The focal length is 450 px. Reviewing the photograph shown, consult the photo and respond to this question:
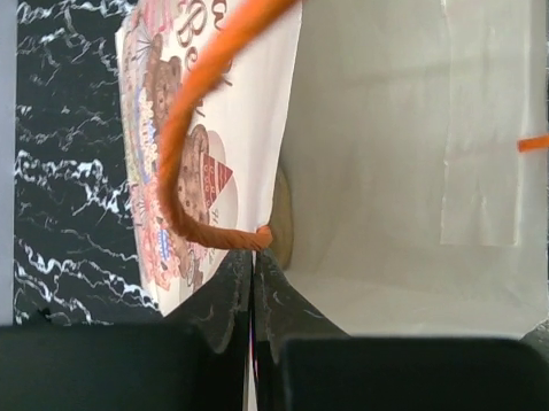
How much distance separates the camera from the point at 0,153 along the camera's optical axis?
63.4 cm

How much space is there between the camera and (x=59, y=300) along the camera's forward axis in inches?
24.12

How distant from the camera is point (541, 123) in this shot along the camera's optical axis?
0.926 feet

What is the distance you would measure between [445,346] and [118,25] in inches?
21.42

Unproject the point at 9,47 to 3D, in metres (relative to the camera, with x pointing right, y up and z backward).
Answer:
(-0.378, 0.225, -0.618)

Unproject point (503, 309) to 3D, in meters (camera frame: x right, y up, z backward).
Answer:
(0.152, -0.069, -0.302)

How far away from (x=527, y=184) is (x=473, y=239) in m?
0.048

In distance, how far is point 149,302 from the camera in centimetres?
50.5

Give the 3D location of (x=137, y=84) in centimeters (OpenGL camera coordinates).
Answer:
(-8.7, 7.6, -27.8)

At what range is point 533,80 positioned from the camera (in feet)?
0.924

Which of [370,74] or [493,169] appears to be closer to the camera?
[493,169]

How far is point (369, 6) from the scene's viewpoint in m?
0.301

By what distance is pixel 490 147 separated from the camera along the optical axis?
295 millimetres

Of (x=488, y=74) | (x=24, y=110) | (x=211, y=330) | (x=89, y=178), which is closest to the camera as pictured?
(x=211, y=330)

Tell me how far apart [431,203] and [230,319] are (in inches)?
10.19

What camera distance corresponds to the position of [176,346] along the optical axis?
0.033 metres

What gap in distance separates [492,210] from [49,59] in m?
0.559

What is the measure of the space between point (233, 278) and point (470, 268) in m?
0.246

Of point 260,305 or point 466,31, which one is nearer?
point 260,305

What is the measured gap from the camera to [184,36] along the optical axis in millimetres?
218

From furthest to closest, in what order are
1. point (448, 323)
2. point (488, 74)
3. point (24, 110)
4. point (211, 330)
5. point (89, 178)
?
point (24, 110)
point (89, 178)
point (448, 323)
point (488, 74)
point (211, 330)

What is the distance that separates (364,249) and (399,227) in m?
0.030
